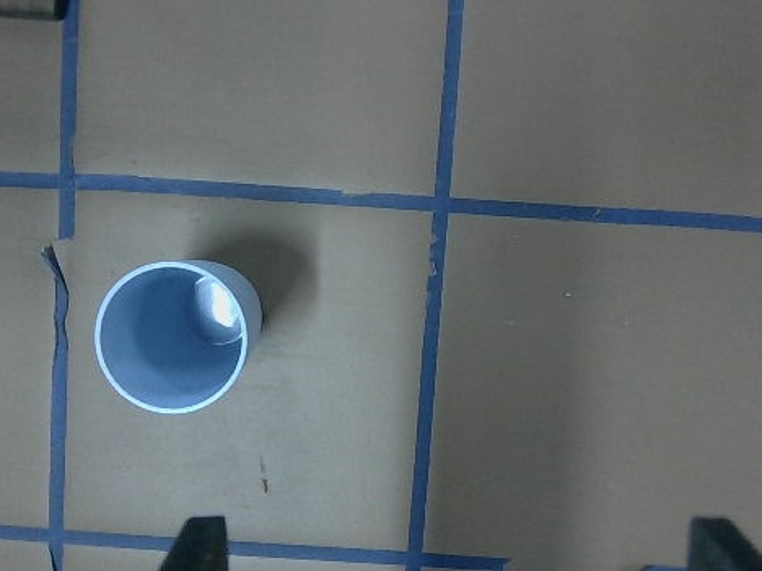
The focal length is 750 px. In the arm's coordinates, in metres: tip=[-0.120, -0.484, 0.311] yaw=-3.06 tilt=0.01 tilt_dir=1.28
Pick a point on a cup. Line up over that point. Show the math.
Cup: at (170, 334)
Where the gripper would land: (416, 295)
Error right in the picture ≈ -0.148 m
Error up in the picture ≈ -0.018 m
Picture right, in the arm's axes = (cos(yaw), sin(yaw)) = (cos(-3.06), sin(-3.06)) = (-0.997, -0.082)
Picture up, in the arm's axes = (-sin(yaw), cos(yaw)) = (0.082, -0.997)
Move = error right × picture right + error up × picture up = -0.148 × (-0.997, -0.082) + (-0.018) × (0.082, -0.997) = (0.146, 0.030) m
Goal = tip + move = (-0.120, -0.484) + (0.146, 0.030) = (0.026, -0.454) m
Distance to move = √(0.146² + 0.030²) = 0.149 m
Lined up already (within 0.02 m)? 0.149 ≥ 0.02, so no
